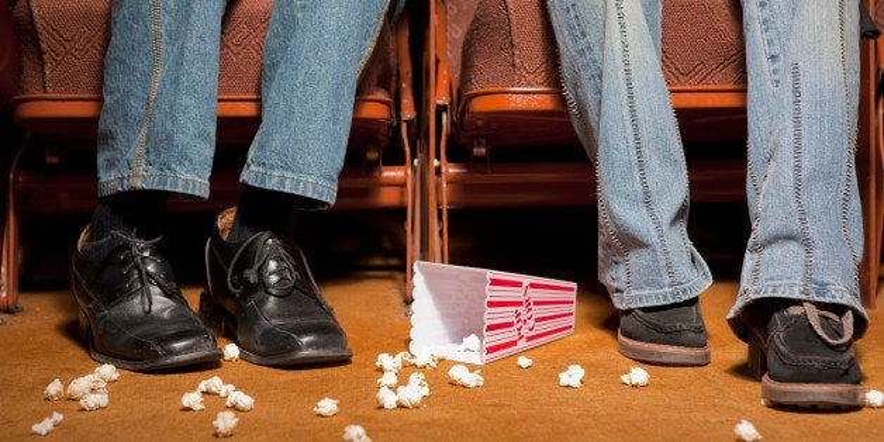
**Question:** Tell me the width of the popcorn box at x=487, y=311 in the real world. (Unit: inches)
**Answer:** That'd be about 5.1 inches.

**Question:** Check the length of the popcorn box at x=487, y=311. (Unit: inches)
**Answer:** 8.9 inches or so.

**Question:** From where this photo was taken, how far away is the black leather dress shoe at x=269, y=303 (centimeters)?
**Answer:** 187.9 centimeters, roughly.

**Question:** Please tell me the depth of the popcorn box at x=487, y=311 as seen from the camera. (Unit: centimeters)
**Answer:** About 187.8 centimeters from the camera.

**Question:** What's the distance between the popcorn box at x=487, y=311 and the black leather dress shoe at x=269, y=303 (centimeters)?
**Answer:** ~29.2 centimeters

